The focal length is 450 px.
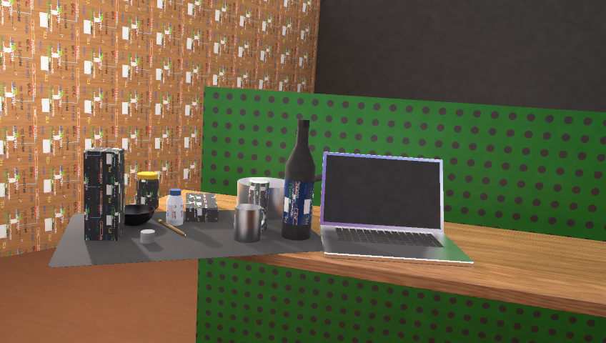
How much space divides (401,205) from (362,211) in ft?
0.372

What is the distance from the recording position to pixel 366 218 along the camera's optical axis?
1240mm

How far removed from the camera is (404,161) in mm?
1284

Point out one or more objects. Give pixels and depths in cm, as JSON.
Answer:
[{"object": "laptop", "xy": [385, 210], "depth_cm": 124.7}, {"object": "box", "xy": [103, 193], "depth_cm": 100.3}, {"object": "mug", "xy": [249, 222], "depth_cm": 106.5}, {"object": "cylinder", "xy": [147, 236], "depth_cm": 101.4}]

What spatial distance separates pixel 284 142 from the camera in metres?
1.663

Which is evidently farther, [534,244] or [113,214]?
[534,244]

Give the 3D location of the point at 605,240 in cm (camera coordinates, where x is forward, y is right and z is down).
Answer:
(145.0, 98.6, 22.5)

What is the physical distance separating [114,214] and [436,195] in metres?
0.847

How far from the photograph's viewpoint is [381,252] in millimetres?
1035

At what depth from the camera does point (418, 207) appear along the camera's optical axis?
1252 mm

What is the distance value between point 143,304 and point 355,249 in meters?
2.066

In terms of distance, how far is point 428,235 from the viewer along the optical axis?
1200mm

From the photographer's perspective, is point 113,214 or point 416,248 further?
point 416,248

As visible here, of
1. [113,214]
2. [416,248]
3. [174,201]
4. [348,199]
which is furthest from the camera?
[348,199]

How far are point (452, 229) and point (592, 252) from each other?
0.357 m

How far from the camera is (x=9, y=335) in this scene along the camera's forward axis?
2.264m

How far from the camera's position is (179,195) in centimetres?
117.2

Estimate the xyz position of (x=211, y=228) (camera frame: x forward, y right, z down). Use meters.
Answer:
(1.171, -0.240, 0.149)
